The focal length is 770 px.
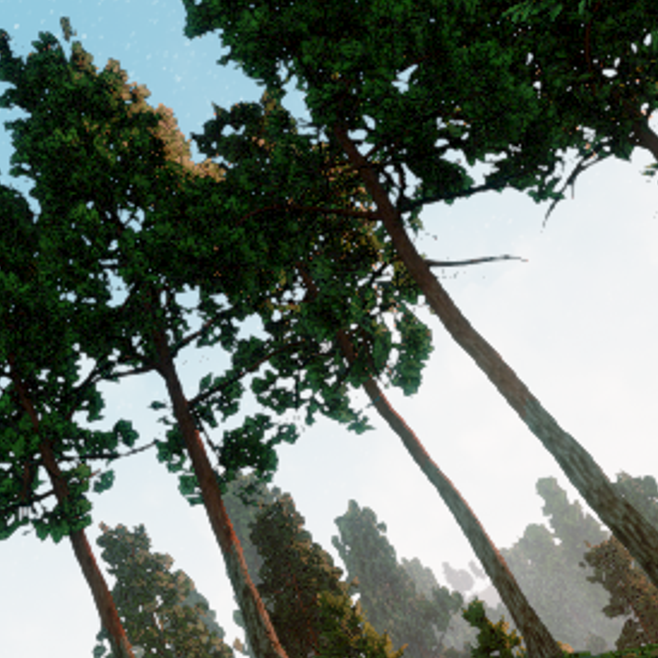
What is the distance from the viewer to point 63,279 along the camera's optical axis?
2374 centimetres

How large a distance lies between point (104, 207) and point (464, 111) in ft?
38.7

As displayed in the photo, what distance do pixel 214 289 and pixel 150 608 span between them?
173 feet

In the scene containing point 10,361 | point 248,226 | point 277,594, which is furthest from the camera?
point 277,594

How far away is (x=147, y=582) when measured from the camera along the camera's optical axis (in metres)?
74.3

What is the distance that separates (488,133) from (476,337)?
5.51 meters

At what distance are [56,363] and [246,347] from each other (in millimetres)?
11135

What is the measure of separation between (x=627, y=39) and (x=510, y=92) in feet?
18.0

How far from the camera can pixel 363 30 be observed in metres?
24.8

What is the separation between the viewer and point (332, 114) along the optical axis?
23441 millimetres

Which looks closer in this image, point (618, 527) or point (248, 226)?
point (618, 527)

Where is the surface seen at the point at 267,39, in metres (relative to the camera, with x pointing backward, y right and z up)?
(-24.18, -2.12, 9.01)

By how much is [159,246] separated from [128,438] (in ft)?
20.8

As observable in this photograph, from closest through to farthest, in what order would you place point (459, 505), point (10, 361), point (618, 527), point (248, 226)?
point (618, 527), point (10, 361), point (248, 226), point (459, 505)

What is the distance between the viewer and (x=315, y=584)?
60998mm

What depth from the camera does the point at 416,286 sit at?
24369 mm

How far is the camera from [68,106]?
26251mm

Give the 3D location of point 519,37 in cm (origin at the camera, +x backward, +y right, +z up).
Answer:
(-2708, 579, 948)

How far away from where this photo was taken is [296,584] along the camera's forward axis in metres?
63.8

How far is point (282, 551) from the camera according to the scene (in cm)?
6671

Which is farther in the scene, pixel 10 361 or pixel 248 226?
pixel 248 226

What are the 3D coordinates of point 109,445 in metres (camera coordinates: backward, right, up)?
(-23.67, -7.14, -3.74)
